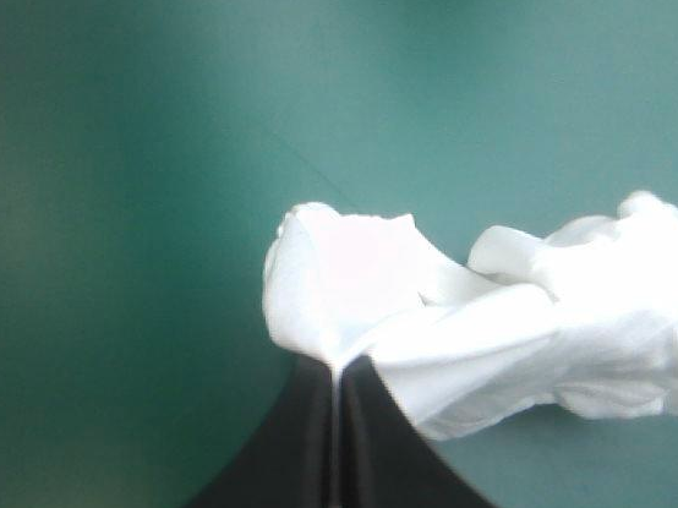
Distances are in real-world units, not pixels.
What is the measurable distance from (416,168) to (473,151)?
37mm

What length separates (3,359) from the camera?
1.053 feet

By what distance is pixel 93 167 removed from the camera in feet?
1.175

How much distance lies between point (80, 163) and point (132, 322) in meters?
0.105

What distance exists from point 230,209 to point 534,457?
0.688 ft

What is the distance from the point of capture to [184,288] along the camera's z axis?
336mm

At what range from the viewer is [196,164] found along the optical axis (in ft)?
1.181

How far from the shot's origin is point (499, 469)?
1.008 ft

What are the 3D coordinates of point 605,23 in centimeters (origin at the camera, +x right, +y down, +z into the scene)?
(17.3, -15.0, 39.7)

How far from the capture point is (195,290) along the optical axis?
1.100 ft

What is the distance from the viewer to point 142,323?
0.329 m

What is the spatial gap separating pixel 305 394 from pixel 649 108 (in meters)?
0.359

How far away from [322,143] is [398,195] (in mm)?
56

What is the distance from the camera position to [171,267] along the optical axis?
33.9 cm

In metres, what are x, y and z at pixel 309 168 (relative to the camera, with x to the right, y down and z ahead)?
(-0.018, -0.051, 0.360)

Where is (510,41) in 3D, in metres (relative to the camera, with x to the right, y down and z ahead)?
(0.111, -0.138, 0.392)

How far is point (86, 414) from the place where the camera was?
0.312 meters

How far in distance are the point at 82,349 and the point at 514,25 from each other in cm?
32.9
